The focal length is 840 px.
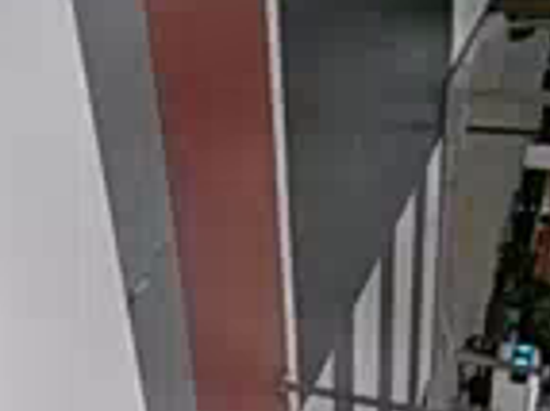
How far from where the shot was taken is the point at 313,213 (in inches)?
146.84

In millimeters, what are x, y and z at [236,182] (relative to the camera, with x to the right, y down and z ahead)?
(-139, -75, 2882)

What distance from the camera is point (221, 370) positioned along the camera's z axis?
9.651 ft

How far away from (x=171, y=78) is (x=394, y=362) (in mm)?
3839

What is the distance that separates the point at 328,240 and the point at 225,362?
1178 mm

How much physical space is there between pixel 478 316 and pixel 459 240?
2266mm

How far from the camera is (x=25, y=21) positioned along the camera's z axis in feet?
1.219

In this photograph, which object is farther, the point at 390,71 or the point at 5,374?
the point at 390,71

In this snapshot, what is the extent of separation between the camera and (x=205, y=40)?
8.292 feet

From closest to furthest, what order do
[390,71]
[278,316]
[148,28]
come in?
[148,28], [278,316], [390,71]

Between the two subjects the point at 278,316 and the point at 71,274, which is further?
the point at 278,316

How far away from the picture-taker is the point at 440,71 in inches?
245.46

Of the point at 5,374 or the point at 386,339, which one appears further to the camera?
the point at 386,339

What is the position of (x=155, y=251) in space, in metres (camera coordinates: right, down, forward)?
(-0.329, 0.127, 2.259)

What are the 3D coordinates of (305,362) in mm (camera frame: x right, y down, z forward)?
(133, 726, 3835)

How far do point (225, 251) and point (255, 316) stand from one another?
443 mm

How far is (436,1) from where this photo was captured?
5747 millimetres

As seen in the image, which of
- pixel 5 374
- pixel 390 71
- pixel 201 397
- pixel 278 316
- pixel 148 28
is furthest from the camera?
pixel 390 71

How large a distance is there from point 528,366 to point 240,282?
524.9cm

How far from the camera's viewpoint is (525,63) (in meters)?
9.447

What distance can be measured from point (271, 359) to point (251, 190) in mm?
808

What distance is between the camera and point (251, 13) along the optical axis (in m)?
2.848

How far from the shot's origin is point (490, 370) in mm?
7765
